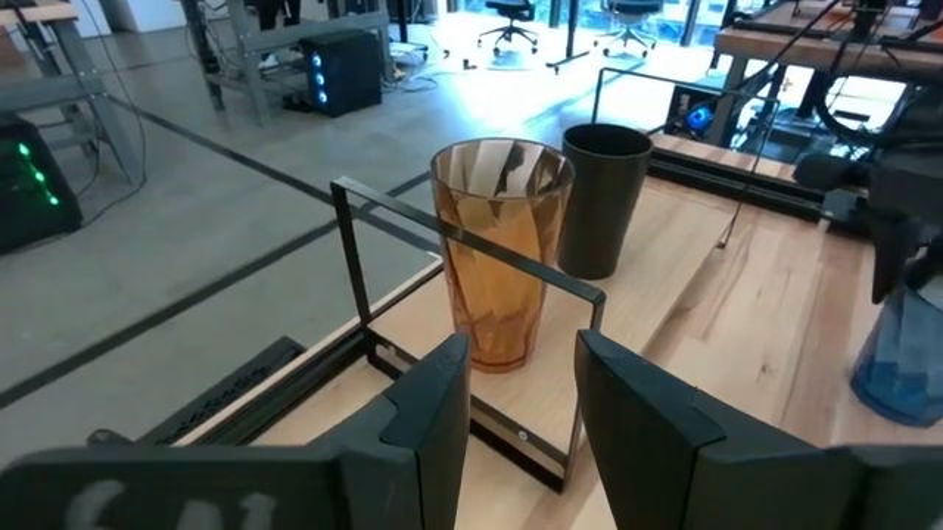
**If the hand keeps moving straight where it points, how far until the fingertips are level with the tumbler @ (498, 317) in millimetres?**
Projected onto the approach axis, the distance from the fingertips to the tumbler @ (498, 317) comes to 199 mm.

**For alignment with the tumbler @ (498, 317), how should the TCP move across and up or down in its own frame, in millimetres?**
The alignment correction needed for the tumbler @ (498, 317) in the end effector's frame is 5 mm right and 86 mm down.

